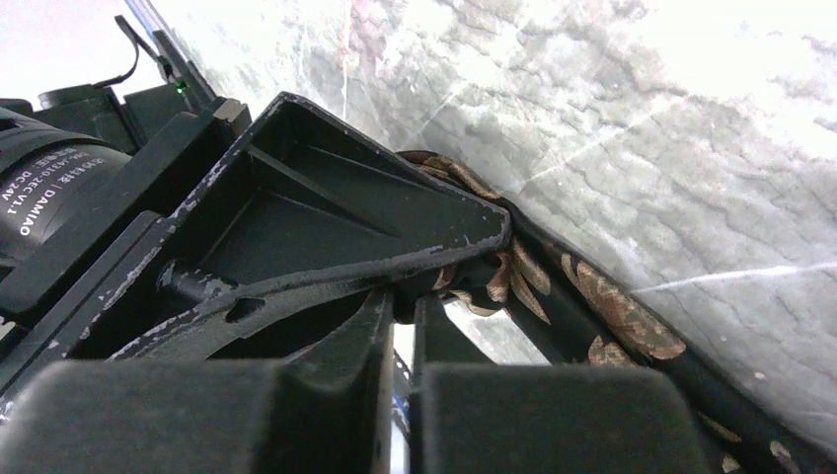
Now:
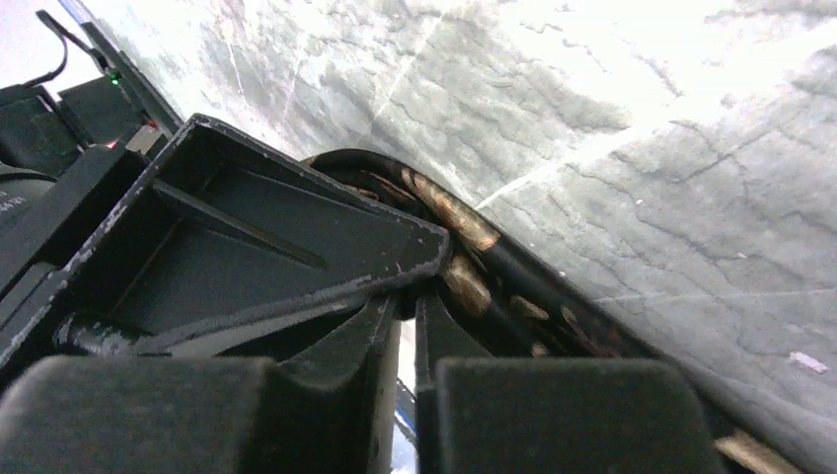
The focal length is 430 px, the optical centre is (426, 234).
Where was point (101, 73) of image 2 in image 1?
[164, 81]
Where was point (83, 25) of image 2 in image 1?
[153, 33]
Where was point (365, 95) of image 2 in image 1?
[529, 153]
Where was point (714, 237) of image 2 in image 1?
out of view
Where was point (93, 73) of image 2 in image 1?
[157, 80]
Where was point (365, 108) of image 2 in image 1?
[523, 166]
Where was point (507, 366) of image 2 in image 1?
on the gripper
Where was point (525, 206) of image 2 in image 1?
[731, 300]
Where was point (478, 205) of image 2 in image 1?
[655, 286]
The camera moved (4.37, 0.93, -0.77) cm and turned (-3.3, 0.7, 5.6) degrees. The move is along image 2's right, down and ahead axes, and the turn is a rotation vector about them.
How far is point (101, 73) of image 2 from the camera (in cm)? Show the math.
Match in image 1: (164, 81)
Lens distortion: small
Without the rotation = (164, 81) rotated by (3.3, -0.7, -5.6) degrees = (136, 79)
Parallax in x = 136 - 101 = 35 px
Pixels from centre = 136 - 426 = -290 px
Depth = (focal length * move right - pixels from centre * move ahead) / parallax = (430 * 4.37 - (-290) * (-0.77)) / 35 = (1879.1 - 223.3) / 35 = 1655.8 / 35 = 47.3 cm
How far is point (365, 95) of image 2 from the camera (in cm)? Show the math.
Match in image 1: (529, 153)
Lens distortion: small
Without the rotation = (529, 153) rotated by (3.3, -0.7, -5.6) degrees = (515, 118)
Parallax in x = 515 - 365 = 150 px
Pixels from centre = 515 - 426 = 89 px
Depth = (focal length * move right - pixels from centre * move ahead) / parallax = (430 * 4.37 - 89 * (-0.77)) / 150 = (1879.1 - (-68.53)) / 150 = 1947.63 / 150 = 13.0 cm
